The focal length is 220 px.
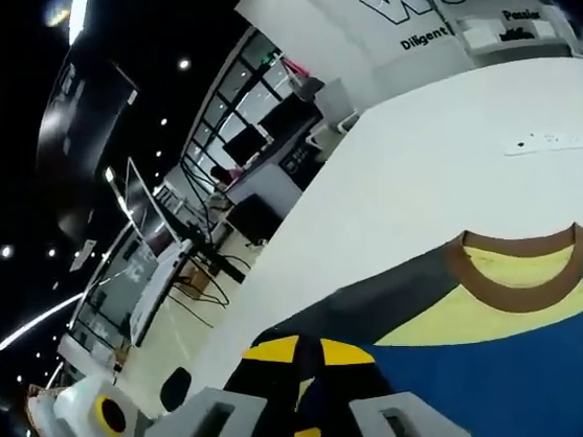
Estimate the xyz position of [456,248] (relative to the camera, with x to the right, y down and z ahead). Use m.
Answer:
(0.146, 0.023, 0.155)

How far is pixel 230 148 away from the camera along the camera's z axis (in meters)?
2.537

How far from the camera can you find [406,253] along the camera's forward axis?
20.4 cm

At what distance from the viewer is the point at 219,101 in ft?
12.618

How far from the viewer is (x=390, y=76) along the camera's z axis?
0.713 m

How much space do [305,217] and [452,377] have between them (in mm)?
382

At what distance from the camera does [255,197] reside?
2.404m

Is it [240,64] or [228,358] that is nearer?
[228,358]

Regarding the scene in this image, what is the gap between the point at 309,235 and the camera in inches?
14.94

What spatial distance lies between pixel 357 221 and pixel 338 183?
16.9cm

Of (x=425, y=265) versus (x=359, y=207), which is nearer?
(x=425, y=265)

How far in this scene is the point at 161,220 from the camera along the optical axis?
0.424 metres

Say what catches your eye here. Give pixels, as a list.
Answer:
- brown collar (516, 285)

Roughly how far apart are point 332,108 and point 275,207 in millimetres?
1194

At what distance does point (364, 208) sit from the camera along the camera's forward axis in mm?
320

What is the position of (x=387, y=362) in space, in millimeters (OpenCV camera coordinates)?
(72, 108, 130)

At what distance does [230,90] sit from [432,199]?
4.291 m

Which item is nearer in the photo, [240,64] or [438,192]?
[438,192]
